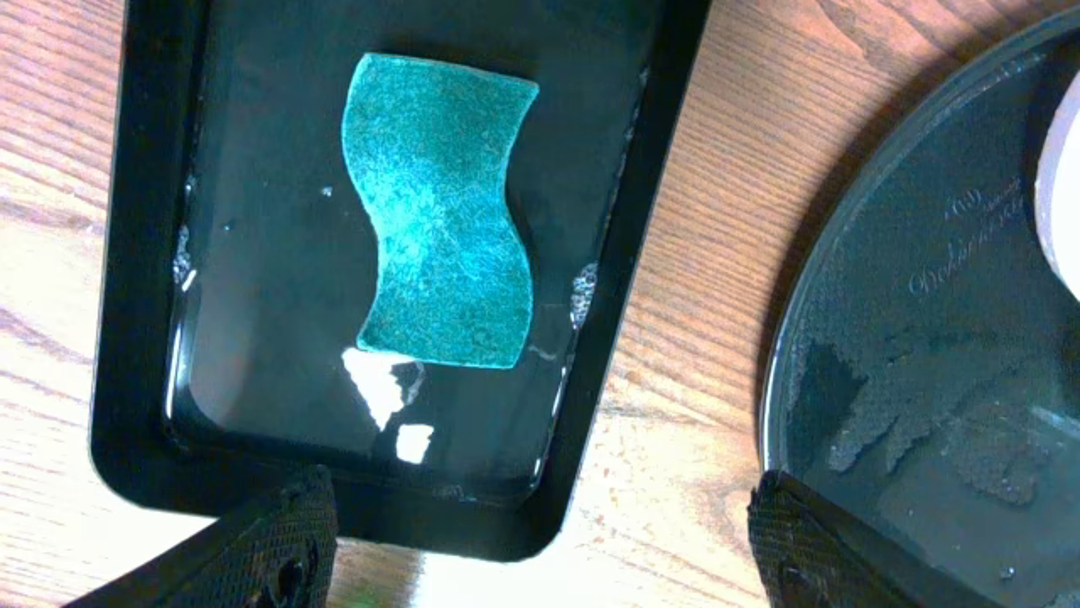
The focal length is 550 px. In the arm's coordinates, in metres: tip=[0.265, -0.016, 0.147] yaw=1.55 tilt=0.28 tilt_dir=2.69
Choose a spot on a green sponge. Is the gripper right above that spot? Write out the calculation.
Green sponge: at (432, 112)
Spot straight below the gripper: (503, 322)
Offset right in the image: about -0.027 m
Offset up in the image: about 0.081 m
Image right, in the arm's axes = (cos(yaw), sin(yaw)) = (cos(1.55), sin(1.55)) = (0.021, 1.000)
Image up, in the arm's axes = (-sin(yaw), cos(yaw)) = (-1.000, 0.021)
Move = offset right * image right + offset up * image up = -0.027 * (0.021, 1.000) + 0.081 * (-1.000, 0.021) = (-0.082, -0.025) m
New position = tip + move = (0.265, -0.016) + (-0.082, -0.025) = (0.183, -0.041) m
Distance to move = sqrt((-0.082)^2 + (-0.025)^2) = 0.086 m
Lined up (within 0.02 m)? 0.086 >= 0.02, so no
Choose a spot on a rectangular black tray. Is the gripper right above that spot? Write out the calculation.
Rectangular black tray: at (181, 461)
Spot straight below the gripper: (503, 322)
Offset right in the image: about -0.140 m
Offset up in the image: about -0.064 m
Image right, in the arm's axes = (cos(yaw), sin(yaw)) = (cos(1.55), sin(1.55)) = (0.021, 1.000)
Image up, in the arm's axes = (-sin(yaw), cos(yaw)) = (-1.000, 0.021)
Move = offset right * image right + offset up * image up = -0.140 * (0.021, 1.000) + (-0.064) * (-1.000, 0.021) = (0.061, -0.141) m
New position = tip + move = (0.265, -0.016) + (0.061, -0.141) = (0.326, -0.157) m
Distance to move = sqrt(0.061^2 + (-0.141)^2) = 0.154 m
Lined up (within 0.02 m)? 0.154 >= 0.02, so no
